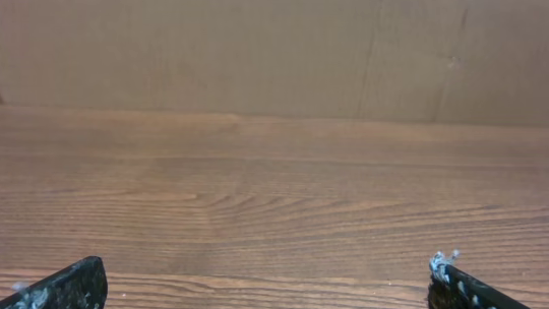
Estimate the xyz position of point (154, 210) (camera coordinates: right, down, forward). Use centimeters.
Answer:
(-13.6, 6.4, 37.0)

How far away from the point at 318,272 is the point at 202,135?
31.3 centimetres

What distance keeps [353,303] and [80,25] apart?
0.591m

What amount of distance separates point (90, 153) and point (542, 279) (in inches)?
21.87

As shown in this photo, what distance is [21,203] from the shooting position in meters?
0.370

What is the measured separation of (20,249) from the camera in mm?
312

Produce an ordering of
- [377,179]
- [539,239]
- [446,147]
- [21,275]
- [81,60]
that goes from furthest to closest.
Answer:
[81,60] → [446,147] → [377,179] → [539,239] → [21,275]

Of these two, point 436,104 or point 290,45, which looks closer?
point 290,45

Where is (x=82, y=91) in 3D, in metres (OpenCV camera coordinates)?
(-0.355, -0.116, 0.609)

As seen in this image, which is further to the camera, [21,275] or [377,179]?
[377,179]

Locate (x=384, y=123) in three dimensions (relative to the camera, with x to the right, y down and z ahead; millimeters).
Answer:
(204, -57, 611)

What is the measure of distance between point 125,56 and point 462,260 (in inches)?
22.98

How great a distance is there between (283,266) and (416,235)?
152mm

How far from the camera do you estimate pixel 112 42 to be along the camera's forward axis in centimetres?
56.7

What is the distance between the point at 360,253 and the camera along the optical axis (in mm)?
326

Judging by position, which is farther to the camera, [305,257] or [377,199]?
[377,199]

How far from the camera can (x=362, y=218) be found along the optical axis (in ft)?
1.229

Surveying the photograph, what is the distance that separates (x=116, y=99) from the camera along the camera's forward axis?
614 mm

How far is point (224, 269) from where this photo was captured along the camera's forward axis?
0.991 ft

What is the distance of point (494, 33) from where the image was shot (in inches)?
21.76

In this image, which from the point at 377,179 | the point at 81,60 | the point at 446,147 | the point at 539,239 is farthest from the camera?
the point at 81,60

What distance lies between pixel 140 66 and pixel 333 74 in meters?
0.343

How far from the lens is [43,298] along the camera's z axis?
68 mm
